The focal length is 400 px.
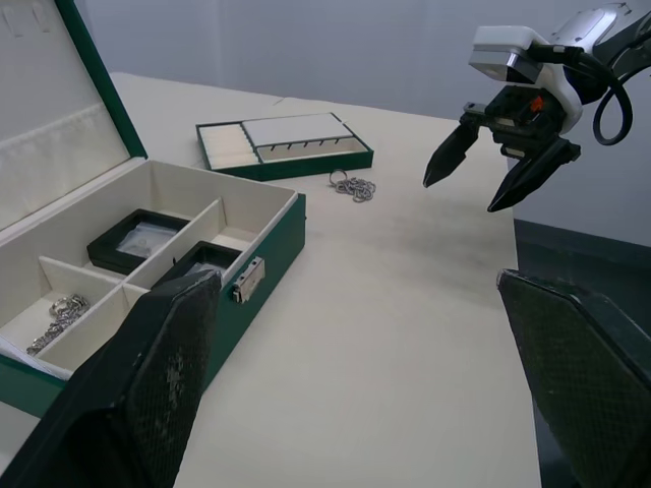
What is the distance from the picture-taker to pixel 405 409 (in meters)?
0.253

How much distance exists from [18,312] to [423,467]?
299 millimetres

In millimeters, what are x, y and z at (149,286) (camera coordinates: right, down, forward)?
(-133, 33, 302)

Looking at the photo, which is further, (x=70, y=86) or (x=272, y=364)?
(x=70, y=86)

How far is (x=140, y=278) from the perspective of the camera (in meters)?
0.293

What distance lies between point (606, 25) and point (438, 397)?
331mm

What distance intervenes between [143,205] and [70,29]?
178 millimetres

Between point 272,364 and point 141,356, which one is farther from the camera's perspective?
point 272,364

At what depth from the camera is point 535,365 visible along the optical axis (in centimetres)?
8.5

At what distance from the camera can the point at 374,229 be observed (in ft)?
1.362

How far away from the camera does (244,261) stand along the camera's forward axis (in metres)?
0.275

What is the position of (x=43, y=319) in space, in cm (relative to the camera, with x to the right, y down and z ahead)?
(-20.5, 5.6, 28.9)

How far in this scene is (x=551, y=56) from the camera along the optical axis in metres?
0.290

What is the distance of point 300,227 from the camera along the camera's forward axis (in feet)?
1.192

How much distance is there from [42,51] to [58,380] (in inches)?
12.19

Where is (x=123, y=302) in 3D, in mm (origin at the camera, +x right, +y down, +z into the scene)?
(-142, 42, 281)

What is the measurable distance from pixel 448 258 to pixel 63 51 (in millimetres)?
409

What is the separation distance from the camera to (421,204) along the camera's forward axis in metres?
0.460

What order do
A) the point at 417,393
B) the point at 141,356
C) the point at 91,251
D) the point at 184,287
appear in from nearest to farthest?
1. the point at 141,356
2. the point at 184,287
3. the point at 417,393
4. the point at 91,251

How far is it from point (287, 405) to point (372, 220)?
231 millimetres

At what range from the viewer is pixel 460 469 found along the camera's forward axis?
0.225 metres

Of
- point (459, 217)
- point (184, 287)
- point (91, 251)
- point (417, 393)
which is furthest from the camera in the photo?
point (459, 217)

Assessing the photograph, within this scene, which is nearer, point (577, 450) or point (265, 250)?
point (577, 450)
